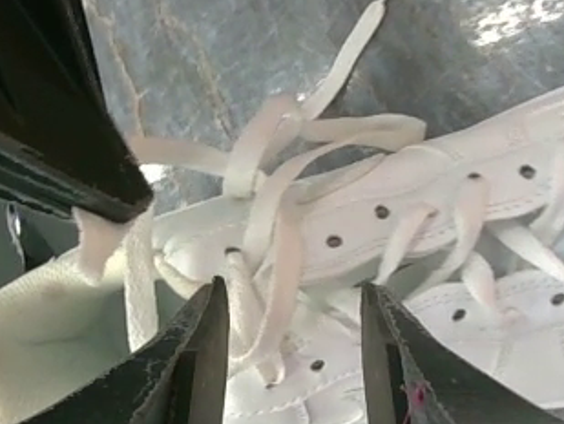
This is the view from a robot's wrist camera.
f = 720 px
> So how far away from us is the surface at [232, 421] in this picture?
19.7 centimetres
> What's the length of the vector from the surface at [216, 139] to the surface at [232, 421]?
14.9 centimetres
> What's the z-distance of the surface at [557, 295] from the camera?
18.2 centimetres
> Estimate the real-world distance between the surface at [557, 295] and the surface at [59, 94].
13.3 centimetres
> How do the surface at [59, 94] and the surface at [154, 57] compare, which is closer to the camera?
The surface at [59, 94]
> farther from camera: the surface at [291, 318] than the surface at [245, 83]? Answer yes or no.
No
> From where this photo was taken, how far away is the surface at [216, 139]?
31.6 centimetres
